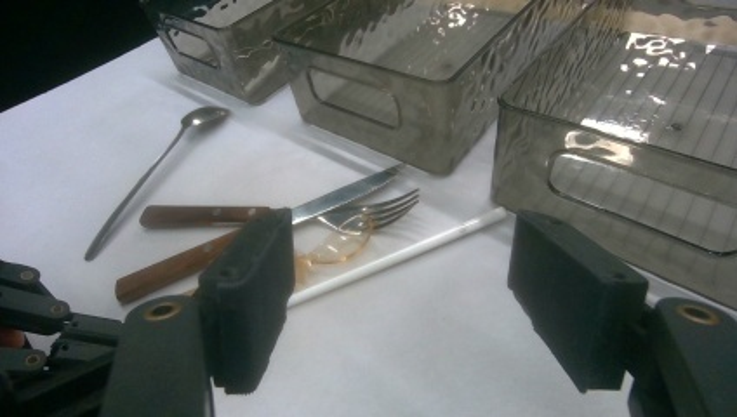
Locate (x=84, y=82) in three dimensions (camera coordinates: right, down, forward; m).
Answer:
(-0.344, -0.153, 0.454)

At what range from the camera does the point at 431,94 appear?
219 millimetres

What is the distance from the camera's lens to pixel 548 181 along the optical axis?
0.665 feet

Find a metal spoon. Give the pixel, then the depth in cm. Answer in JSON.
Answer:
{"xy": [205, 117], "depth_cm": 34.9}

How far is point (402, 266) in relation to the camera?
22.6cm

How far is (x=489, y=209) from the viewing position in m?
0.245

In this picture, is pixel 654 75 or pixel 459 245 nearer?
pixel 459 245

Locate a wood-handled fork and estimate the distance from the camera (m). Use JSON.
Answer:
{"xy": [371, 211], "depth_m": 0.251}

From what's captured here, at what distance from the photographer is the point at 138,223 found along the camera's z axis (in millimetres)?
284

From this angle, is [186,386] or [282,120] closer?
[186,386]

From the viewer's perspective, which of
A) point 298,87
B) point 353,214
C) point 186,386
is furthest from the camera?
point 298,87

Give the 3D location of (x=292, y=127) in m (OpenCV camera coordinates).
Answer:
(-0.067, -0.072, 0.335)

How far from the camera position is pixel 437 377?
0.599 ft

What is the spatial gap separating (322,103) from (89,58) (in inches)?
36.06

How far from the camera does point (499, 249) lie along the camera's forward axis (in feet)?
0.735

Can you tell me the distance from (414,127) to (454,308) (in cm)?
11.6

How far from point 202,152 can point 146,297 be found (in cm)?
14.2

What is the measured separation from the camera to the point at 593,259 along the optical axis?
0.073m

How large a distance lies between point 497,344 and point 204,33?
13.10 inches
